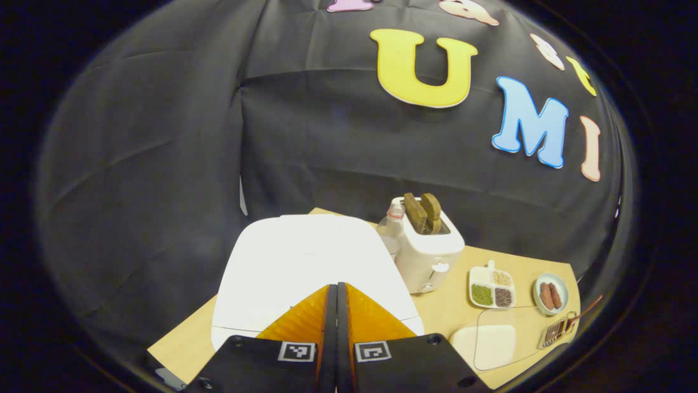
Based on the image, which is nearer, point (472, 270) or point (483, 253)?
point (472, 270)

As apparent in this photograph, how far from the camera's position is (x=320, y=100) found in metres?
0.62

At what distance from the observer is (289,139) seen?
0.71 metres

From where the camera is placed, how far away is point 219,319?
11.3 cm

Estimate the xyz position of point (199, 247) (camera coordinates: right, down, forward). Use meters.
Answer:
(-0.611, 0.240, 0.635)

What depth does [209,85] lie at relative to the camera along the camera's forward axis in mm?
499

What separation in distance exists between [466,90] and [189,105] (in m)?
0.91

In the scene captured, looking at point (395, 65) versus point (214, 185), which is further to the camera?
point (214, 185)

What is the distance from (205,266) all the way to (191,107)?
2.434 ft

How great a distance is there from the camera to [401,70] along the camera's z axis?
50.2 centimetres

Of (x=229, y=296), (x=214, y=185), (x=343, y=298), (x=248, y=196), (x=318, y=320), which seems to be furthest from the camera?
(x=248, y=196)

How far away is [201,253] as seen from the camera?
2.130ft

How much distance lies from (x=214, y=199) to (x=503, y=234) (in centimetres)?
119.9

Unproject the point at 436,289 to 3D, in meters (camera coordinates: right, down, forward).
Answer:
(0.217, 0.255, 0.411)

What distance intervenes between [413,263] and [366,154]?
17.07 inches

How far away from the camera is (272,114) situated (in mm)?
680

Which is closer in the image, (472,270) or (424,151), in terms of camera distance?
(472,270)

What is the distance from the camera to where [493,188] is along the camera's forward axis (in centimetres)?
58.5

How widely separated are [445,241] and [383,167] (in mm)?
382

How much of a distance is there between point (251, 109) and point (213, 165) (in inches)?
11.81

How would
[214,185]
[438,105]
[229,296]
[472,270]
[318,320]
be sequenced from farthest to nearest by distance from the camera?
1. [214,185]
2. [438,105]
3. [472,270]
4. [229,296]
5. [318,320]

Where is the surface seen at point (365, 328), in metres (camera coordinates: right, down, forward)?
(0.010, 0.077, 0.083)

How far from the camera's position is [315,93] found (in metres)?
0.61
